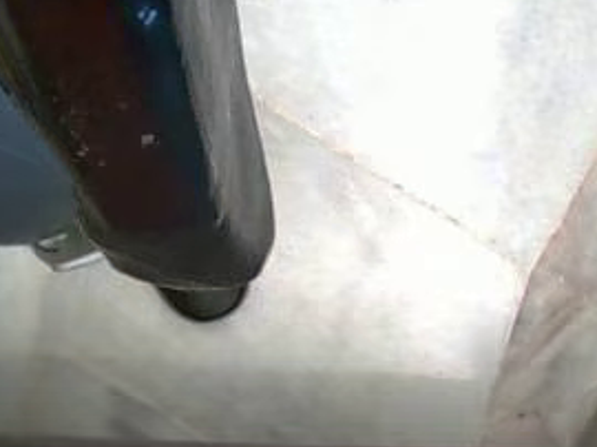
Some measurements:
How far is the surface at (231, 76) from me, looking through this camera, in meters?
0.079
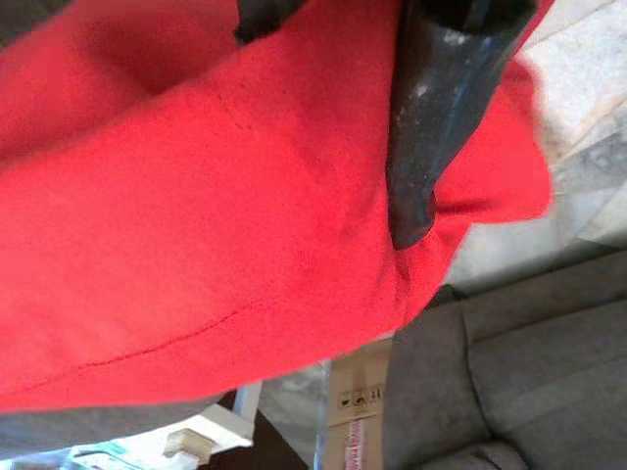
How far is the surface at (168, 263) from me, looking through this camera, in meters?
0.060
